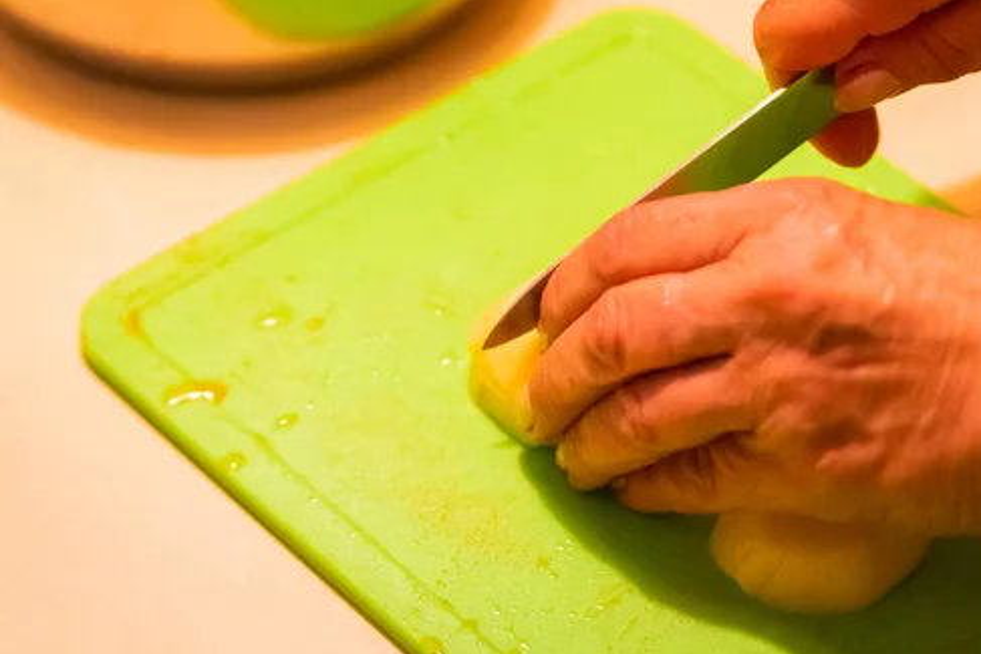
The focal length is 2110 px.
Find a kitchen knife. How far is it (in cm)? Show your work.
Location: (710, 174)
Edge pixels: (484, 343), (830, 85)
Span in pixels = √((830 − 484)² + (343 − 85)²) = 432 px
True span ≈ 9.5 cm
Distance from the camera = focal length × true span ÷ span in pixels = 2110 × 9.5 ÷ 432 = 46.4 cm
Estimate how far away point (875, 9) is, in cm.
45.1
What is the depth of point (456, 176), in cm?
52.8
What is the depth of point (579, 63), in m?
0.560
